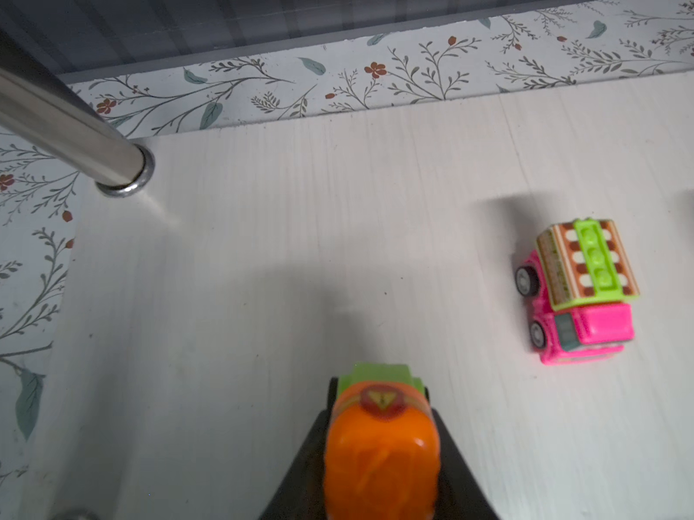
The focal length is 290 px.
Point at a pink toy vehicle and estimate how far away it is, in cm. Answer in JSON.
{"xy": [580, 327], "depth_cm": 10.5}
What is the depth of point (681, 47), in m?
0.27
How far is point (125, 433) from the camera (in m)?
0.12
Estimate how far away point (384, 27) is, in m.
0.30
